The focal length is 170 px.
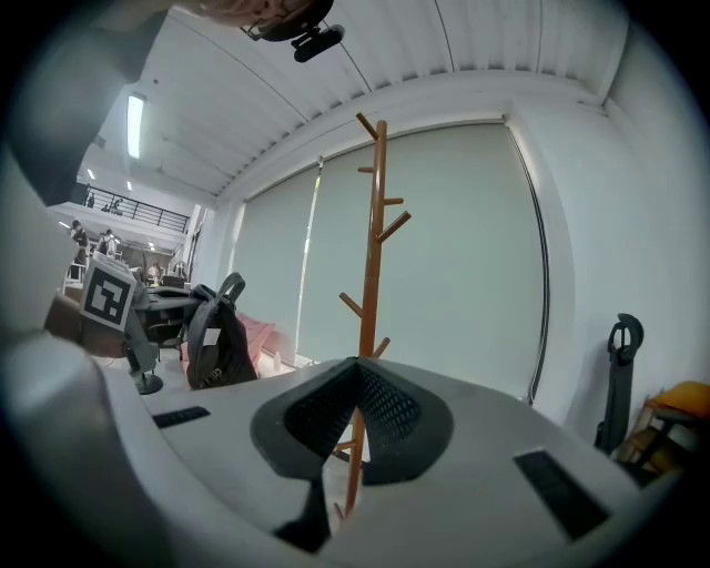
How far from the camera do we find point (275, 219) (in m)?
1.889

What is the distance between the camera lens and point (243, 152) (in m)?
1.790

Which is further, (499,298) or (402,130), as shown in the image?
(402,130)

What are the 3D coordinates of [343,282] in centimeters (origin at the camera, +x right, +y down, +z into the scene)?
(-11.8, 2.3, 129.7)

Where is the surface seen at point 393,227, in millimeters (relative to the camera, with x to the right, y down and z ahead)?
(76, -113, 354)

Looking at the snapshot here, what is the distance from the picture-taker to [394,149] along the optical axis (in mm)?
1226

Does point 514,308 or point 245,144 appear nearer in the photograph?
point 514,308

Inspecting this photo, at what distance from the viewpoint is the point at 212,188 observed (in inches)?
100.44

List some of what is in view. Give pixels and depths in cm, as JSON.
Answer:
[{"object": "bag", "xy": [216, 344], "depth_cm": 22.4}]

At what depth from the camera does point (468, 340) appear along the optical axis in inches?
33.70

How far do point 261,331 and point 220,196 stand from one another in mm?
3196

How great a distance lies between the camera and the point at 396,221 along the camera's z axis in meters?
0.344

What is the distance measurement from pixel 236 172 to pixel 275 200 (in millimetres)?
1288

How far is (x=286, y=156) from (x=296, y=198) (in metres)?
0.593

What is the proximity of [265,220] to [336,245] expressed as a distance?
1347 millimetres

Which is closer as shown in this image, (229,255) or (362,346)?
(362,346)

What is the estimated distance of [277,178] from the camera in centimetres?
195.6

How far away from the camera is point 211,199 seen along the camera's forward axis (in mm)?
2766
